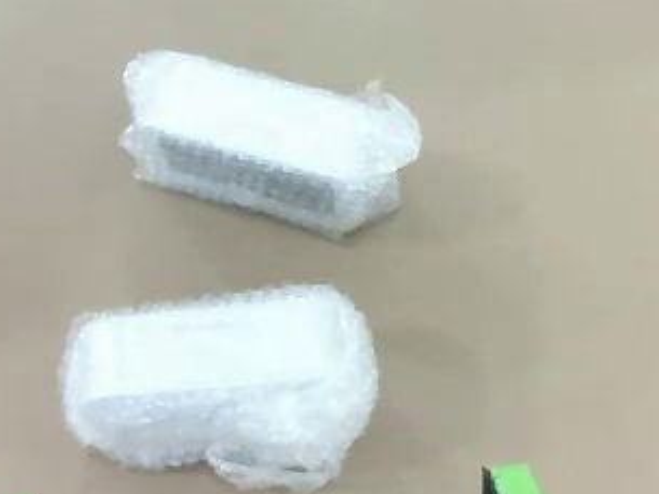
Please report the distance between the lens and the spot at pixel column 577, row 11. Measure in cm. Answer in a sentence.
The camera is separated from the spot at pixel column 577, row 11 by 56.8cm.
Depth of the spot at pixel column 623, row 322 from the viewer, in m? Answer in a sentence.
The spot at pixel column 623, row 322 is at a depth of 0.462m.
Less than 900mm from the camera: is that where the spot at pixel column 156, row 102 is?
Yep.
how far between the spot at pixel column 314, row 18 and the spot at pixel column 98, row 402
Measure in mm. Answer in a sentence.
The 3D distance between the spot at pixel column 314, row 18 and the spot at pixel column 98, row 402 comes to 332mm.
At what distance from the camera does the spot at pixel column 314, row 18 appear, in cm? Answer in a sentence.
The camera sees the spot at pixel column 314, row 18 at a depth of 56.0cm.
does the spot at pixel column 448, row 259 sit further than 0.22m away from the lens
Yep.
